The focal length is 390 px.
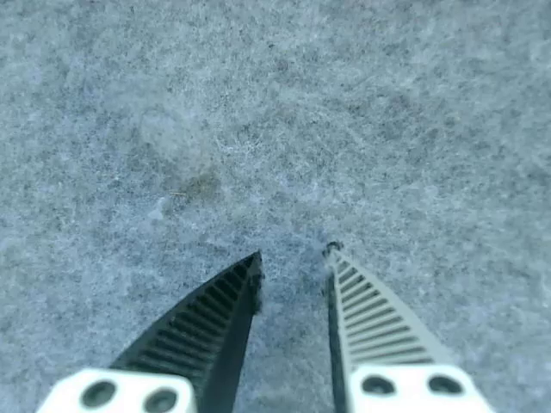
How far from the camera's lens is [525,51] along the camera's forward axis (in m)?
0.12

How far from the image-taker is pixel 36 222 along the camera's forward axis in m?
0.15

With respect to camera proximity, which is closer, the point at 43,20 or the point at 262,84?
the point at 262,84

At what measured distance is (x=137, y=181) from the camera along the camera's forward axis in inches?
5.71

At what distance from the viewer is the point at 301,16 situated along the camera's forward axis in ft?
0.45

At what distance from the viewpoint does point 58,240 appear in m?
0.15

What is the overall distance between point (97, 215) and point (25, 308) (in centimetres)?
4.7

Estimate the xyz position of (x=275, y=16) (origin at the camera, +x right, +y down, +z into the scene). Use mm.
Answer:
(0, -67, 139)

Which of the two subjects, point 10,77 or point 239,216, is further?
point 10,77

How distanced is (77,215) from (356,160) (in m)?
0.11

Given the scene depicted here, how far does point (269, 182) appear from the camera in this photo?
0.444ft

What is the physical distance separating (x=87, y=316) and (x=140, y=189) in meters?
0.05

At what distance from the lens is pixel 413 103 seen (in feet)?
0.42

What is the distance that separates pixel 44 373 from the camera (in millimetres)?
147

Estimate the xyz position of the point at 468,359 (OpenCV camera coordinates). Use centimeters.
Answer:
(5.9, 4.7, 11.9)

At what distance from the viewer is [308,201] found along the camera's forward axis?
132 mm

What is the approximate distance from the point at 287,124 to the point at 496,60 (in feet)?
0.23

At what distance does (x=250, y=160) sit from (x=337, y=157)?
0.03 m

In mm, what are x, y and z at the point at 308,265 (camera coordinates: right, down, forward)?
(11, 20, 131)

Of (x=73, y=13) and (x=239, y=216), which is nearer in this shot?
(x=239, y=216)
